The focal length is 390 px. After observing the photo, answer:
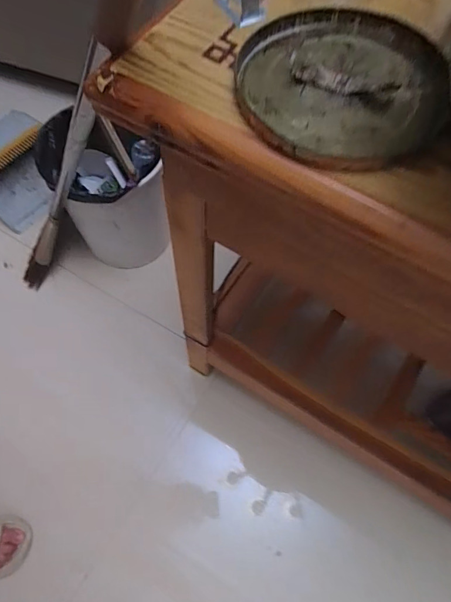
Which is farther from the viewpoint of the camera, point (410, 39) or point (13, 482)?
point (13, 482)

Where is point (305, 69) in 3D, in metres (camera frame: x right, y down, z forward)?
(0.054, -0.154, 0.286)

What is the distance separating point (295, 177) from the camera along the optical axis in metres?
0.259

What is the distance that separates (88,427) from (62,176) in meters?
0.607

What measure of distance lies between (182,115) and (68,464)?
0.914 m

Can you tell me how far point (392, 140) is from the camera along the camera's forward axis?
11.01 inches

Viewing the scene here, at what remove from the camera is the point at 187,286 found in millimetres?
575

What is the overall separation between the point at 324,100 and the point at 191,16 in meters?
0.130

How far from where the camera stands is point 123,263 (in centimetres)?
98.8

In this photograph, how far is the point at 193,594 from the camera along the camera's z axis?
806 millimetres

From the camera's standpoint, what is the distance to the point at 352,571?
826 millimetres

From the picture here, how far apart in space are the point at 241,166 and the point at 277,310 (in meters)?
0.574

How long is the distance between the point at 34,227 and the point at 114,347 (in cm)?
38.0

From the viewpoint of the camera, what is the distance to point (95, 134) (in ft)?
2.768

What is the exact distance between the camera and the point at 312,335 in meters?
0.809

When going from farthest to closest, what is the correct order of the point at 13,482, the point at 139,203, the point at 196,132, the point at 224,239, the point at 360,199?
the point at 13,482 → the point at 139,203 → the point at 224,239 → the point at 196,132 → the point at 360,199

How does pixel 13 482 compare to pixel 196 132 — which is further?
pixel 13 482

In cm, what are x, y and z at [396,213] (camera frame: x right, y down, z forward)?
(10.3, -5.0, 24.4)

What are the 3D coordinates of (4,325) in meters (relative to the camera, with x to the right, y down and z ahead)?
(-0.556, 0.068, 0.963)

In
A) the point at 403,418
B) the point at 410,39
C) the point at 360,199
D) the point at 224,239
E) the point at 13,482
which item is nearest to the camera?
the point at 360,199

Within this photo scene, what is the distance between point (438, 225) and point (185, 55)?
8.41 inches

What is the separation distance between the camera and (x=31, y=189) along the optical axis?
1102 mm

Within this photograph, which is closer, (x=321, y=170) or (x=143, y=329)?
(x=321, y=170)
